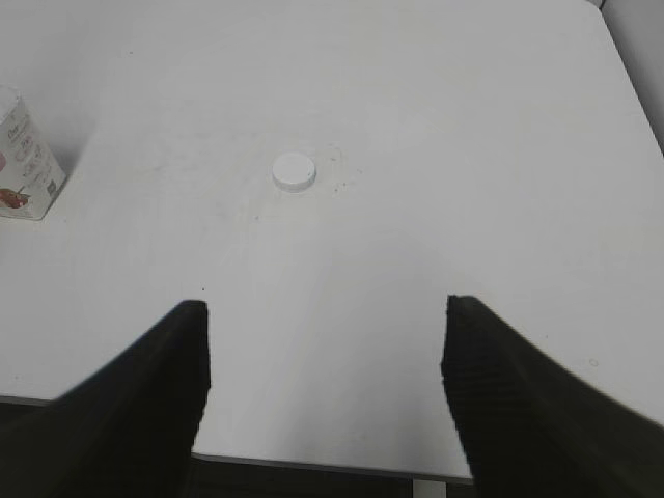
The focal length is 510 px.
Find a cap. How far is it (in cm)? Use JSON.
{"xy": [294, 170], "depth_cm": 45.8}
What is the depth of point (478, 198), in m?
0.452
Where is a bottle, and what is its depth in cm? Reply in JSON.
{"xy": [23, 162], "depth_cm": 38.9}
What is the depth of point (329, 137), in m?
0.492
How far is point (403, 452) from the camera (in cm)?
32.3
